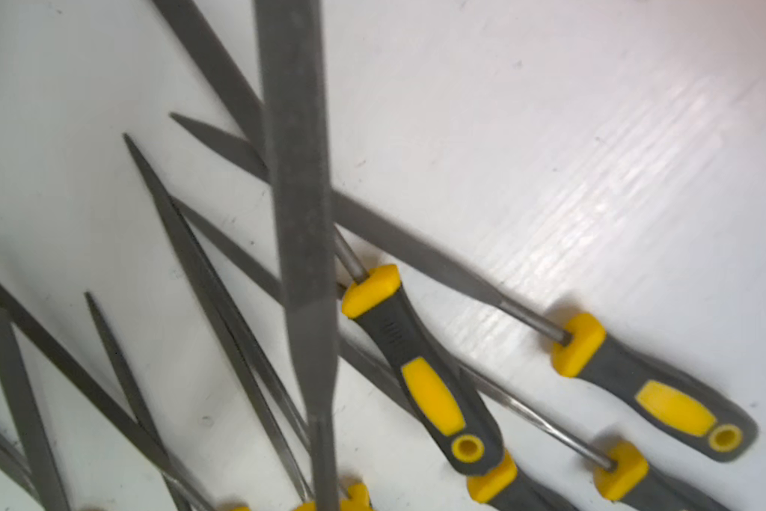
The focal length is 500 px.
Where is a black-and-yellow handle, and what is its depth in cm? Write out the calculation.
Position in the image: (670, 398)
Edge pixels: (640, 414), (669, 366)
Size in pixels = sqrt((669 - 640)^2 + (414 - 366)^2) = 56 px
Real size: about 1.4 cm
Depth = focal length * real size / size in pixels = 500 * 1.4 / 56 = 12.5 cm
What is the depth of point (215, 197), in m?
0.130
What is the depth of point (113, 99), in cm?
12.1
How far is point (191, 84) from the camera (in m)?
0.120
